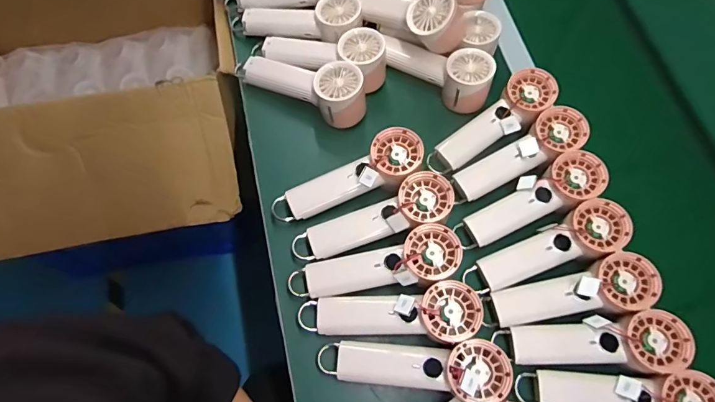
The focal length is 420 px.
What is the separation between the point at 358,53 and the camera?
56.6 centimetres

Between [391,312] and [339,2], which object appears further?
[339,2]

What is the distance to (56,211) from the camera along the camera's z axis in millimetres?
642

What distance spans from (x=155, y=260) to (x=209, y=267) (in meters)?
0.15

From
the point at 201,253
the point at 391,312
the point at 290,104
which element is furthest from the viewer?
the point at 201,253

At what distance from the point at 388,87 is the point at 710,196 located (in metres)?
0.48

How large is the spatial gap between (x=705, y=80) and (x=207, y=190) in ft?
3.31

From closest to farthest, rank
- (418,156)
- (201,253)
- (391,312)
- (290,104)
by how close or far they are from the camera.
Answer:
(391,312) < (418,156) < (290,104) < (201,253)

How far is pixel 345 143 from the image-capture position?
0.59m

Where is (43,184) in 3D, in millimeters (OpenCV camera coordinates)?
(-465, -24, 616)

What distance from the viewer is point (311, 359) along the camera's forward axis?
0.46m

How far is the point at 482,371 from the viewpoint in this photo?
0.43 metres

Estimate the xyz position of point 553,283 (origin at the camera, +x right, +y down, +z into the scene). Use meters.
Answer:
(0.227, 0.096, 0.491)

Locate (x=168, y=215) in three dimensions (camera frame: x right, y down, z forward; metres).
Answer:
(-0.301, 0.023, 0.667)

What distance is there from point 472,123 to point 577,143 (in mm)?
130

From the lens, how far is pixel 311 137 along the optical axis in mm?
582

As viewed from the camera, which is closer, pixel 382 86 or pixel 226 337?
pixel 382 86

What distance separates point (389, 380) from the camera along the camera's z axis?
1.437 feet

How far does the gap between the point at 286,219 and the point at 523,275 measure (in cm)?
29.3

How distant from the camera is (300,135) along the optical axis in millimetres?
588

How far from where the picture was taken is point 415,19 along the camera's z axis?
0.56m

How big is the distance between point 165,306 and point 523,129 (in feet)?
3.62

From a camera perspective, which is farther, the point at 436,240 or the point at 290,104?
the point at 290,104
